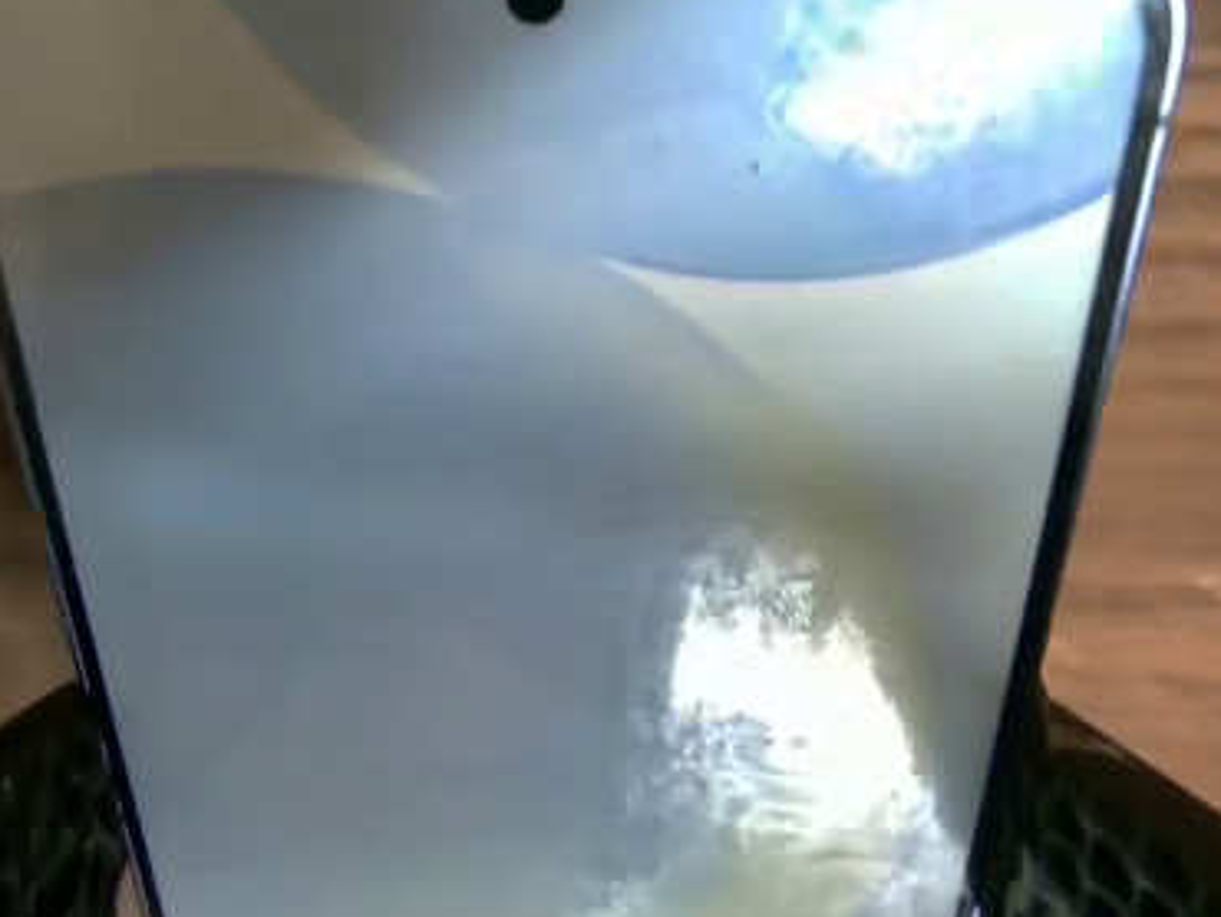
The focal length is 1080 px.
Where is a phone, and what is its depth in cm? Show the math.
Location: (559, 433)
Opposite edges: (18, 423), (1093, 423)
Size in the image = 1093 - 18 = 1075 px
Actual size ≈ 7.5 cm
Depth = focal length × actual size / size in the image = 1080 × 7.5 / 1075 = 7.5 cm
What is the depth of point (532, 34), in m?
0.064
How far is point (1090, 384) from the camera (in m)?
0.072
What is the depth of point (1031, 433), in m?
0.073
